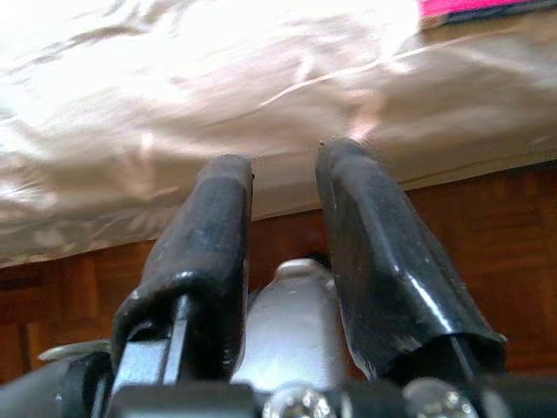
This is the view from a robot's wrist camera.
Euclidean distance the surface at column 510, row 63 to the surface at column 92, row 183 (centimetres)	38.4
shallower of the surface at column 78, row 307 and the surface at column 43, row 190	surface at column 43, row 190
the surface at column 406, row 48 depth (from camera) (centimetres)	28.1
